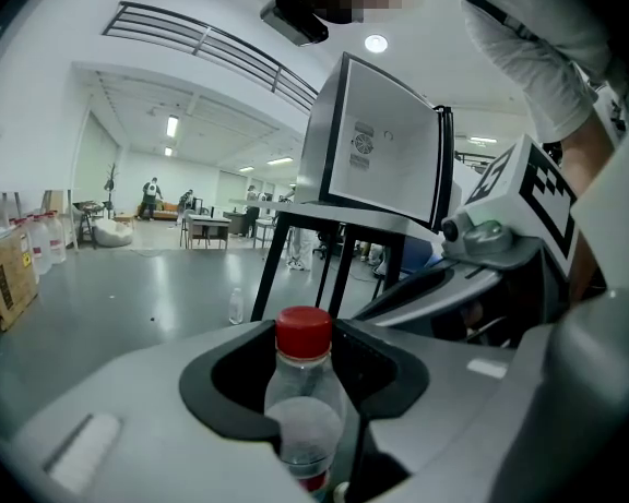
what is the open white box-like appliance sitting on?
a table with dark legs
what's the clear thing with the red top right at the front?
a plastic bottle
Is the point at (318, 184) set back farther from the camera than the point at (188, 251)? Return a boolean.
False
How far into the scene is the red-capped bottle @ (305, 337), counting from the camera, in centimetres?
7.6 centimeters.
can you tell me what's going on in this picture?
a gripper holds a bottle in a big white room with a grey floor, with an open box-like appliance on a table and several people around.
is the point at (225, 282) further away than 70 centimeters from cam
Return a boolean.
True
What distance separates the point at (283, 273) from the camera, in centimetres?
205.2 centimeters.
